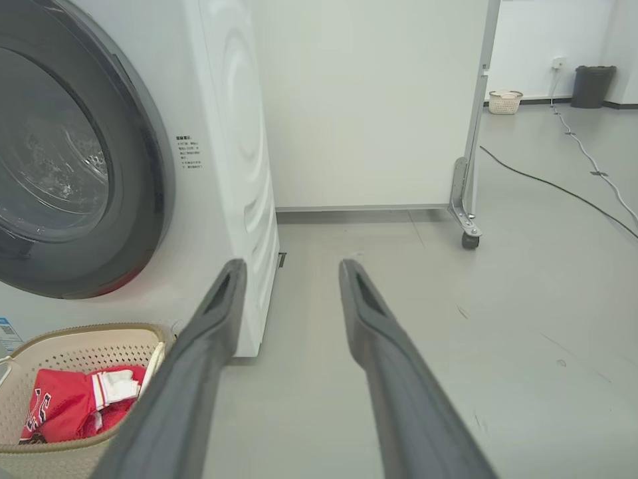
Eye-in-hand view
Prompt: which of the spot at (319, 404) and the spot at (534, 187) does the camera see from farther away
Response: The spot at (534, 187).

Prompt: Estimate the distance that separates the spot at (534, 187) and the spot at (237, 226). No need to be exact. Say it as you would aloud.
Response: One thousand one hundred seventy-three millimetres.

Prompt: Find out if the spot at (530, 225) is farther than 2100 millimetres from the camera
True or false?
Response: False.

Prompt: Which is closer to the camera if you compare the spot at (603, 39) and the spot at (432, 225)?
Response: The spot at (432, 225).

